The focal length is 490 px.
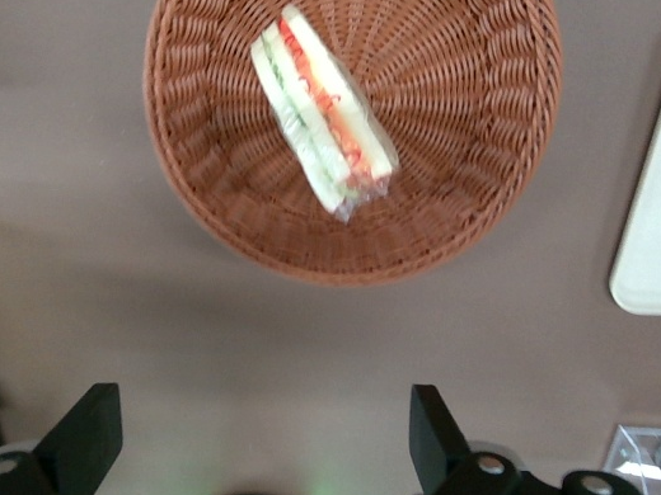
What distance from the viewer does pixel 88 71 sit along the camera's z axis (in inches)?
15.32

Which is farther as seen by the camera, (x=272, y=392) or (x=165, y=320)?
(x=272, y=392)

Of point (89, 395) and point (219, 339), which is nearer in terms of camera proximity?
point (89, 395)

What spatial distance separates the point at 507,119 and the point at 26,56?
1.265 feet

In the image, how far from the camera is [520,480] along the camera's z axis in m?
0.104

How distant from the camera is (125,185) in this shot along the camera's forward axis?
0.433 metres

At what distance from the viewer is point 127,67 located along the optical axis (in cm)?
38.8

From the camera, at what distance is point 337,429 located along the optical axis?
21.94 inches

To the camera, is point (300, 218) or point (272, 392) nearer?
point (300, 218)

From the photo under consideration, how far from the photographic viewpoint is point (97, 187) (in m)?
0.433

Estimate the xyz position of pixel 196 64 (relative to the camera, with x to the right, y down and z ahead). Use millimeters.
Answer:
(-102, -140, 365)

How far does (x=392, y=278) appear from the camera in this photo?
1.344 feet

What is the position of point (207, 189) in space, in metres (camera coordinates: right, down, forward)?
(-0.099, -0.046, 0.390)

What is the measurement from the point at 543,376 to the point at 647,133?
254mm

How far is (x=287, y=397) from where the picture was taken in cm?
53.8

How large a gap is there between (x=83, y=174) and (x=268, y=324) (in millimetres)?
224

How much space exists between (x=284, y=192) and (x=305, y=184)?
0.020 metres
